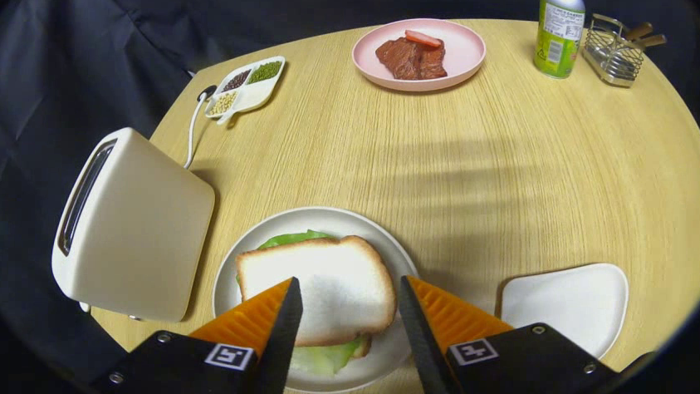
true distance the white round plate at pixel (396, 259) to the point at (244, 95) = 40.6 centimetres.
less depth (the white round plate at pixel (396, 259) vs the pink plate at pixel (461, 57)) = The white round plate.
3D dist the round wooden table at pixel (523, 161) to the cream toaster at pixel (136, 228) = 40.6 centimetres.
